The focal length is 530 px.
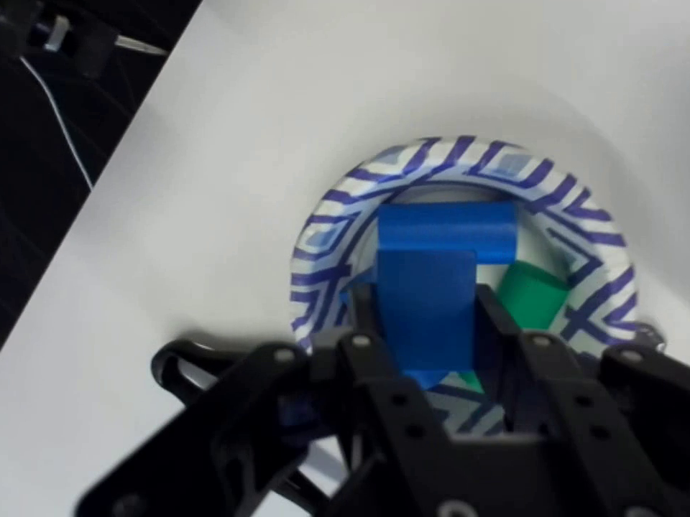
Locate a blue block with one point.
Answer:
(425,317)

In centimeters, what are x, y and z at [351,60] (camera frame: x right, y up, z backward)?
(0.3, 9.5, -25.4)

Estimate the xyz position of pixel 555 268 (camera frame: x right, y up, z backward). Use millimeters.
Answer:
(100, -5, -255)

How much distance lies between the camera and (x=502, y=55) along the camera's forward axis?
0.24m

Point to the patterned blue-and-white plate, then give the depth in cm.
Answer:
[606, 236], 22.3 cm

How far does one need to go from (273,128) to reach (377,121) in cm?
5.4

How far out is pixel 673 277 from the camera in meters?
0.25

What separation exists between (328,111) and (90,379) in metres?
0.23

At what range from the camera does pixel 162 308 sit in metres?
0.31

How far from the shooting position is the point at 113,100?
1.03 metres

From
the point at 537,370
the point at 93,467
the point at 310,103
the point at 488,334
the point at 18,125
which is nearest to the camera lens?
the point at 537,370

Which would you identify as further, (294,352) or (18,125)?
(18,125)

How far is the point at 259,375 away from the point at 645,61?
0.22 meters

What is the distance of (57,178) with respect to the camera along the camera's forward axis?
3.607 feet

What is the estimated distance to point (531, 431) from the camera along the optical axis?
0.11 metres

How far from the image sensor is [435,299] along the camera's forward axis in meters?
0.16

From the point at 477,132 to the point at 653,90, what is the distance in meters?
0.07

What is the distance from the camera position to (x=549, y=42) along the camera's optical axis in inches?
9.29

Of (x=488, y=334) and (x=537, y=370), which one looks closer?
(x=537, y=370)
